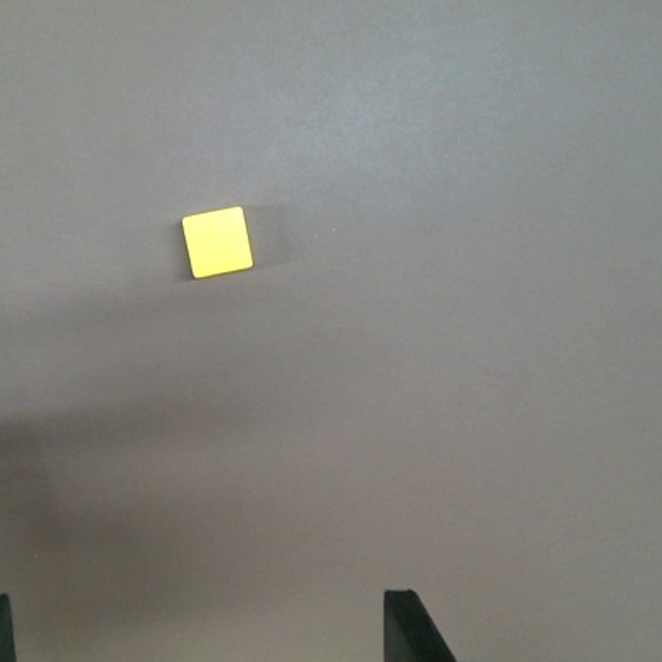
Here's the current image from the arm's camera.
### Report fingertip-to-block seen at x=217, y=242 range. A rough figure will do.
39 cm

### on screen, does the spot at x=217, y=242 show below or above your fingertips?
above

